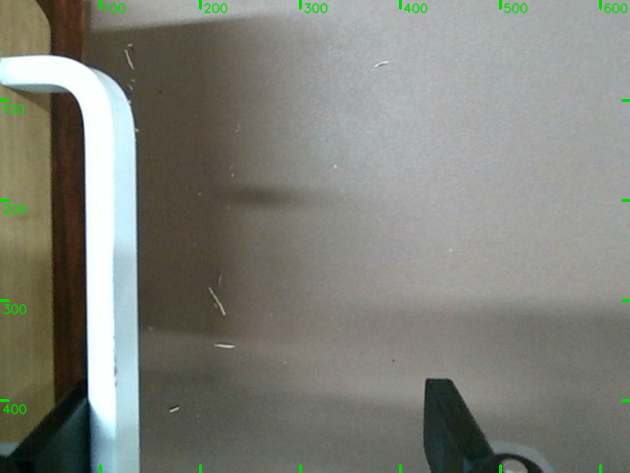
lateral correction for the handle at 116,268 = left
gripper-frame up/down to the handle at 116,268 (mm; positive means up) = 47
